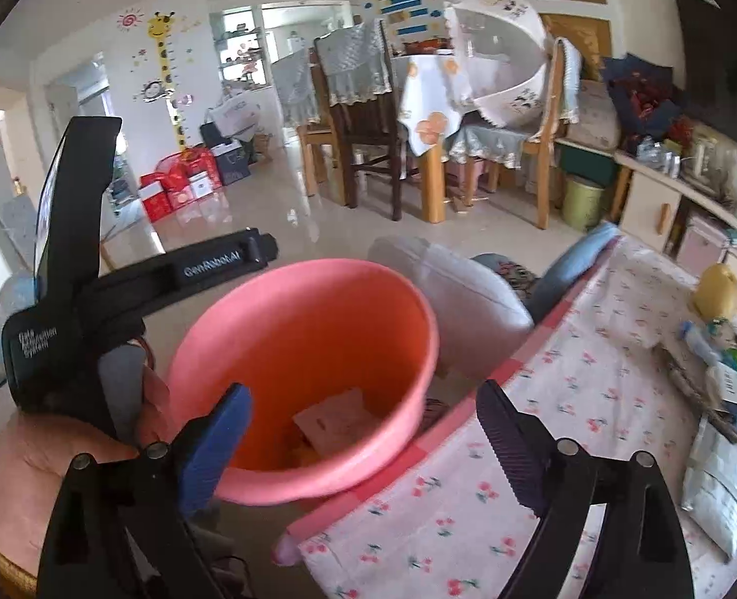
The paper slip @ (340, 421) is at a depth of 35 centimeters.
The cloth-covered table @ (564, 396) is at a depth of 20 centimeters.
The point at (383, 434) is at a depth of 15 centimeters.
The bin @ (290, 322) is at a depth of 32 centimeters.
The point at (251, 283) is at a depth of 28 centimeters.
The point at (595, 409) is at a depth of 19 centimeters.
